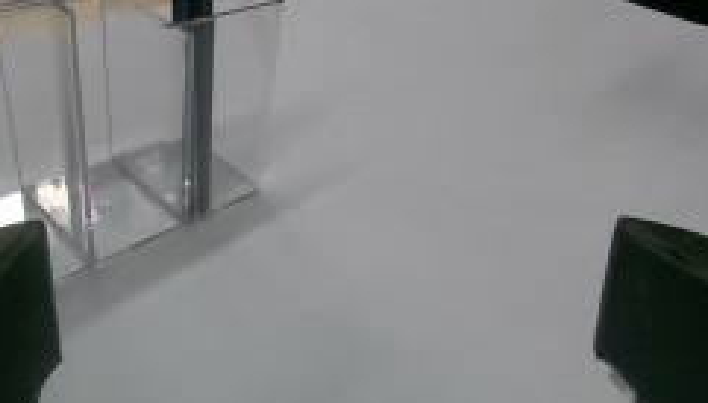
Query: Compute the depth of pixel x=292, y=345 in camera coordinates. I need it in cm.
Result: 21.3 cm
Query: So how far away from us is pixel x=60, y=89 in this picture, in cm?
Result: 17.4 cm
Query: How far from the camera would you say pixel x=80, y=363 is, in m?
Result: 0.190 m
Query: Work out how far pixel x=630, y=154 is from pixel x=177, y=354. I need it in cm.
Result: 27.1 cm
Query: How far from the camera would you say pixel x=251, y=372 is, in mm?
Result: 201 mm
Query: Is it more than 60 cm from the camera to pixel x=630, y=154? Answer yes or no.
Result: no
